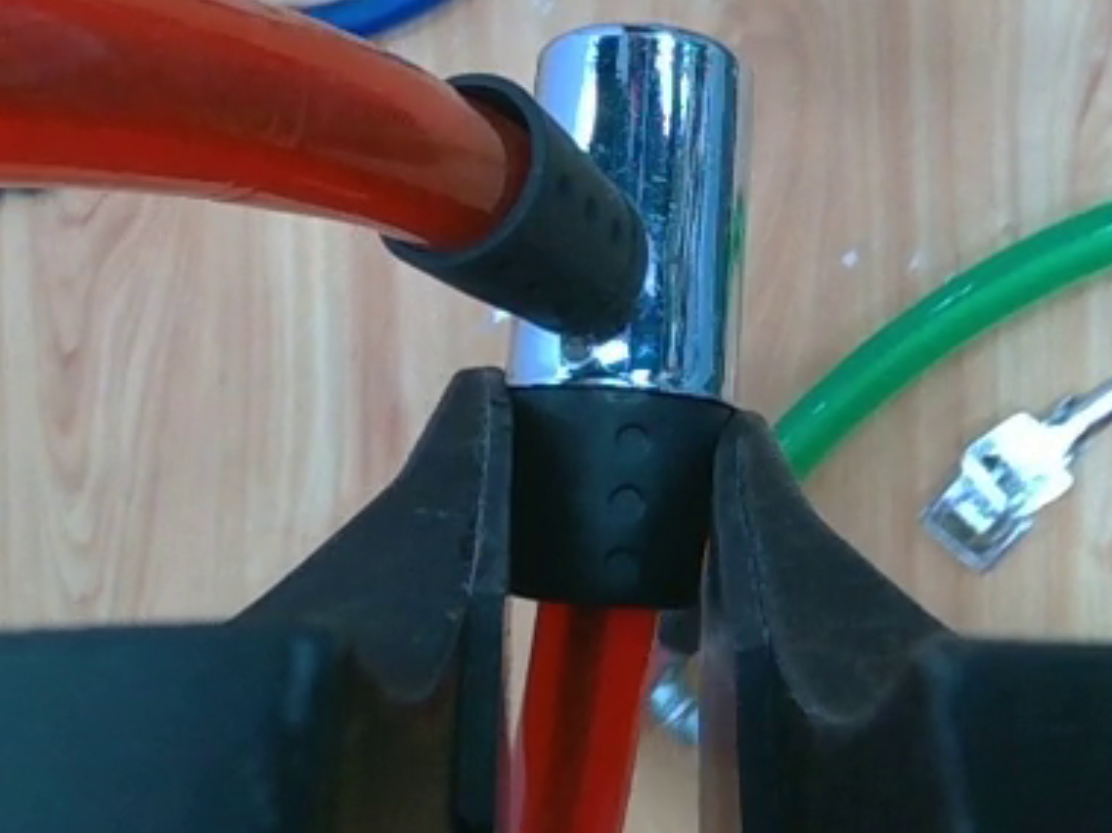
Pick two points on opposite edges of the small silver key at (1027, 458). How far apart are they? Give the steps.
Actual size ~ 4.6 cm
Edge pixels: (943, 543), (1101, 385)
Size in pixels = sqrt((1101 - 943)**2 + (543 - 385)**2) = 223 px
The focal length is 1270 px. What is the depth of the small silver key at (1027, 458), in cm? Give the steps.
Distance from the camera = focal length * actual size / size in pixels = 1270 * 4.6 / 223 = 26.2 cm
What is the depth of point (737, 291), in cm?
13.5
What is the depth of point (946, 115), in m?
0.268
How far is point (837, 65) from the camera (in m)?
0.278
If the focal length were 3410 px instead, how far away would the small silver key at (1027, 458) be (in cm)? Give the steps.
Distance from the camera = focal length * actual size / size in pixels = 3410 * 4.6 / 223 = 70.3 cm
